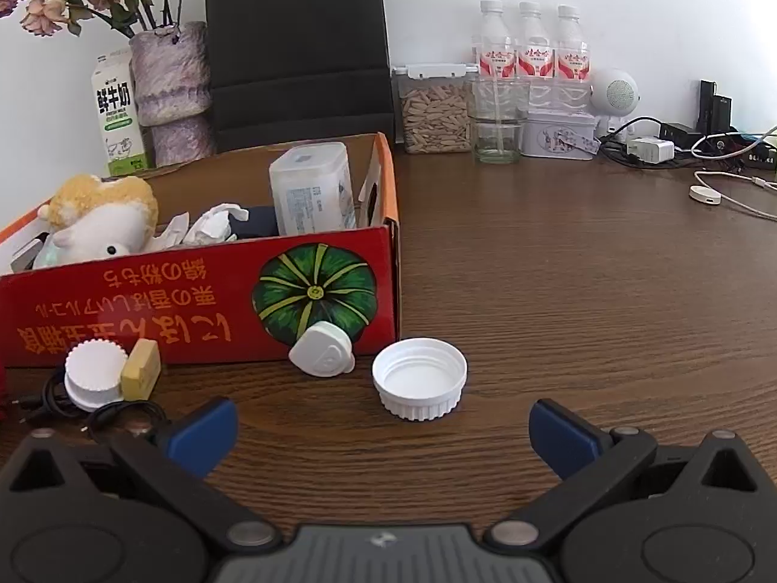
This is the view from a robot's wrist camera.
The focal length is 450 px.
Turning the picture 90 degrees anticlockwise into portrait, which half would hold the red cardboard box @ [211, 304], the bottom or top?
Bottom.
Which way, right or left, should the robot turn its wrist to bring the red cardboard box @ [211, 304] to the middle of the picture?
Left.
